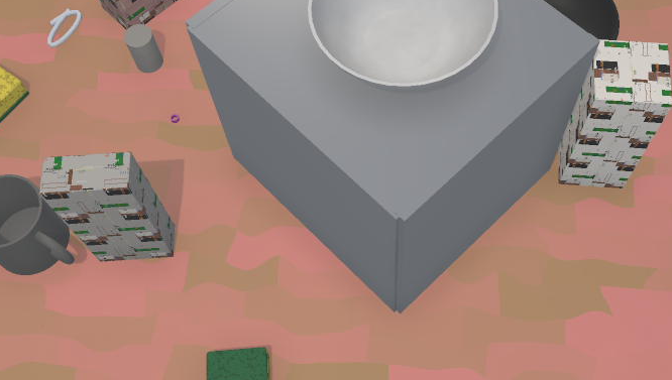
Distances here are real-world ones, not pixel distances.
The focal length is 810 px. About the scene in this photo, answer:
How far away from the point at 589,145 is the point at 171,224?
47.2cm

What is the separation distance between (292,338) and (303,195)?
0.161 m

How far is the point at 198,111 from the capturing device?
1.019 m

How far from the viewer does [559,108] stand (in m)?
0.787

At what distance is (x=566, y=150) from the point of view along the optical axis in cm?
91.1

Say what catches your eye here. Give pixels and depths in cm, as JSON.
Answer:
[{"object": "mug", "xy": [11, 218], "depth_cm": 96.5}, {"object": "bowl", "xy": [403, 16], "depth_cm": 74.7}, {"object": "box", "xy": [108, 206], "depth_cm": 80.7}]

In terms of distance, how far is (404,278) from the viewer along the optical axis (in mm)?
794

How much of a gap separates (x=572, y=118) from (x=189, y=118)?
0.459 metres

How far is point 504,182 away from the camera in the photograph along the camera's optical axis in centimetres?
82.9

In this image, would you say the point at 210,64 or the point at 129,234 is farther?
the point at 129,234

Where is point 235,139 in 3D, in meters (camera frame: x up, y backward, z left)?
(0.056, -0.915, 0.112)

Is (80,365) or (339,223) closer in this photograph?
(339,223)

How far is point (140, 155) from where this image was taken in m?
0.996

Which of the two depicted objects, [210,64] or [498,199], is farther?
[498,199]

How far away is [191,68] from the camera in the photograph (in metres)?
1.048

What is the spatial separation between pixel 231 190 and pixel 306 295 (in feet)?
0.528

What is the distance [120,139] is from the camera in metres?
1.007

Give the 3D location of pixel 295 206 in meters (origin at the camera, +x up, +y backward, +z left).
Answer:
(-0.018, -0.912, 0.045)
